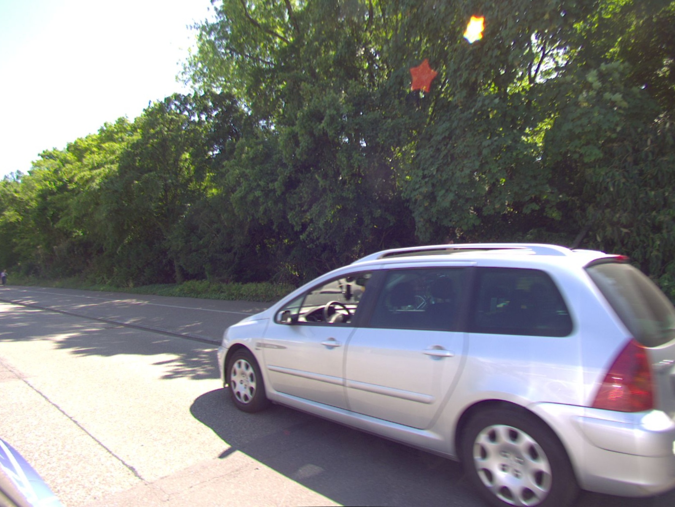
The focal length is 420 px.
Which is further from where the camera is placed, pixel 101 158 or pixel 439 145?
pixel 101 158

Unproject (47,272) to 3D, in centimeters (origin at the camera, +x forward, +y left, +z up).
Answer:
(3471, 2340, -151)

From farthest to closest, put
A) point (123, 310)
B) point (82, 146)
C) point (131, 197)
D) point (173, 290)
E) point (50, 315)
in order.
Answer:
point (82, 146)
point (131, 197)
point (173, 290)
point (123, 310)
point (50, 315)

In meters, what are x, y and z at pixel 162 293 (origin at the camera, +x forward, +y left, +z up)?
(15.33, 6.27, -1.39)

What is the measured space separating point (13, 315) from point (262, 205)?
7.25 meters

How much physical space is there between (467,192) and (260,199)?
7.09 metres

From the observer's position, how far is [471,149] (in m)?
8.71

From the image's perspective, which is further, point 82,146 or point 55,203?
point 55,203

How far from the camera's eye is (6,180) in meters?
49.0

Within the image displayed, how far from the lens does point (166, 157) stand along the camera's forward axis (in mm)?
23483

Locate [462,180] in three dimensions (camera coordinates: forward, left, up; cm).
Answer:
(911, -273, 155)

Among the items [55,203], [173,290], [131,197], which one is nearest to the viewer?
[173,290]

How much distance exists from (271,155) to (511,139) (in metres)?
7.52

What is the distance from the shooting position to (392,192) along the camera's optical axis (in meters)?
12.6

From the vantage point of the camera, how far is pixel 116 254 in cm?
2495

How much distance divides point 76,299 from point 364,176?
11004 mm

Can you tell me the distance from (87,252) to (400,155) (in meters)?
29.9

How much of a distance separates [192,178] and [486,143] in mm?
20278

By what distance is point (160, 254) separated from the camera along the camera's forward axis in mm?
24081

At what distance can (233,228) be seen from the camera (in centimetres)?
1756

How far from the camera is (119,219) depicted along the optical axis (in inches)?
1036

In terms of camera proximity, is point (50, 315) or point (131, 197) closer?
point (50, 315)

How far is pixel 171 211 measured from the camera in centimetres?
2305
